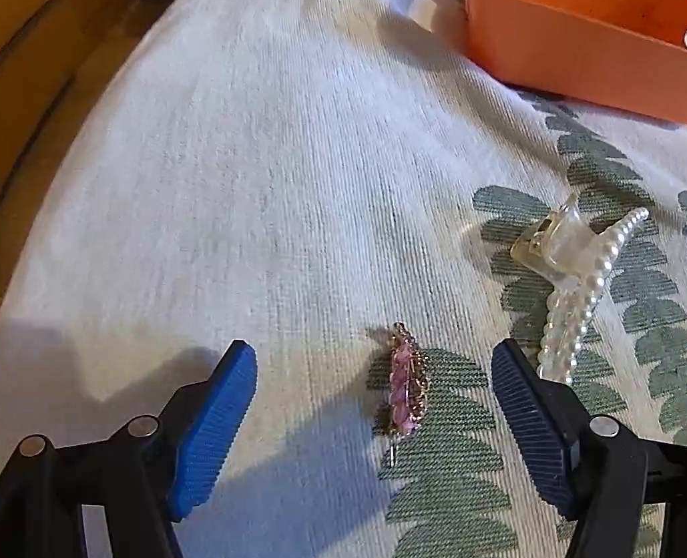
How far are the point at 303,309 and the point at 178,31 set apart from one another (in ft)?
0.83

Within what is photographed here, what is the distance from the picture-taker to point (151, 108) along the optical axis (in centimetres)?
21.1

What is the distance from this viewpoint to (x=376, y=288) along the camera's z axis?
0.518ft

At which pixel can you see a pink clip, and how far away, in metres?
[406,379], 0.137 metres

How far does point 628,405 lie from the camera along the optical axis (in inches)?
5.43

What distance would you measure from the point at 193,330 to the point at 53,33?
0.93 meters

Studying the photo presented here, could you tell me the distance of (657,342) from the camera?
0.15m

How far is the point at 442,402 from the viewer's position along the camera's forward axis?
142mm

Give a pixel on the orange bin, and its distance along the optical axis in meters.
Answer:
(585, 32), 0.163 meters

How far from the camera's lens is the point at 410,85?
214 millimetres

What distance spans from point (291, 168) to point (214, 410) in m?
0.12

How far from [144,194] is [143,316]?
0.06 meters

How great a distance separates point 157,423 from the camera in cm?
8.0

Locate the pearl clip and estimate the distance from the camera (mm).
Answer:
(572, 296), 143 mm

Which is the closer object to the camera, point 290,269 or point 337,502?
point 337,502

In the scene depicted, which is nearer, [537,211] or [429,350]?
[429,350]

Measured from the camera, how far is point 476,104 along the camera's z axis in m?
0.21

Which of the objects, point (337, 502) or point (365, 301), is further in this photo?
point (365, 301)

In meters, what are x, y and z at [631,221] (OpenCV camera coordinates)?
(0.130, -0.023, 0.153)

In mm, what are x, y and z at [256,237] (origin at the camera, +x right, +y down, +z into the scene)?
(-35, -16, 163)
